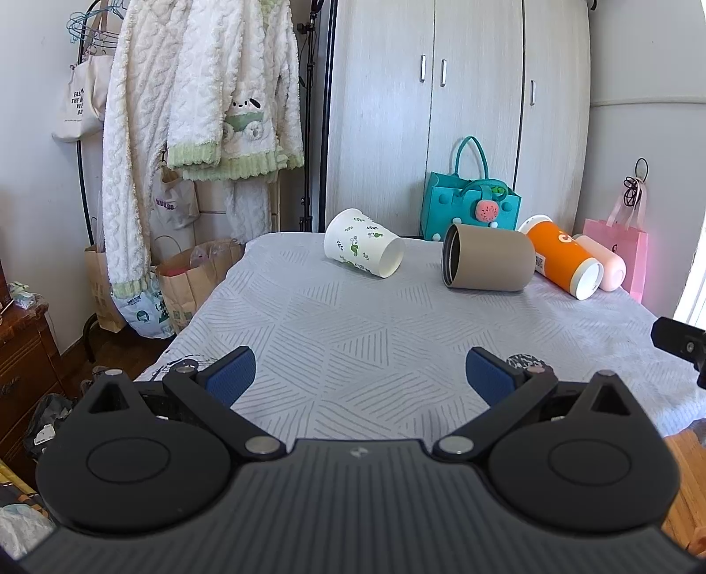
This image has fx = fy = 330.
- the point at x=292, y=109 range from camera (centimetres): 90.7
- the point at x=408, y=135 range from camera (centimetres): 100.6
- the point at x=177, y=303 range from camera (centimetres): 92.0
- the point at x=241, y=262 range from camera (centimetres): 39.0
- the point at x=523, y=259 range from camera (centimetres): 34.3
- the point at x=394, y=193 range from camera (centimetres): 108.1
